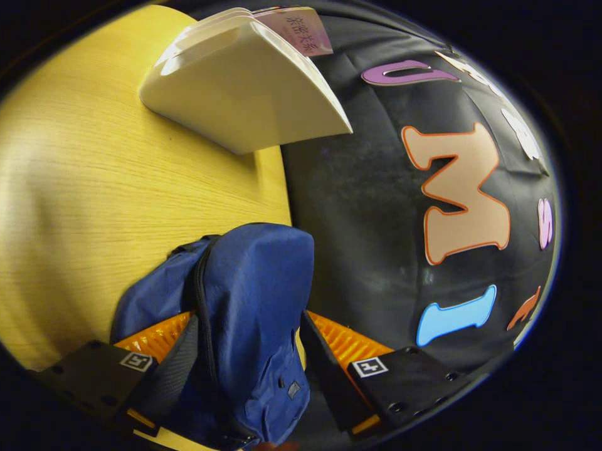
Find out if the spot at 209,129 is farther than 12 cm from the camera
yes
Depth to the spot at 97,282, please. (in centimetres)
The spot at 97,282 sits about 6.5 cm away.
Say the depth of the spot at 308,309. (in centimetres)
55.1 cm or so.
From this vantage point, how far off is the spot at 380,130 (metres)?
The depth is 0.459 m.
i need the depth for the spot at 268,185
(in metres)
The spot at 268,185 sits about 0.426 m away.
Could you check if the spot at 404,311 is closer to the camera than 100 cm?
yes
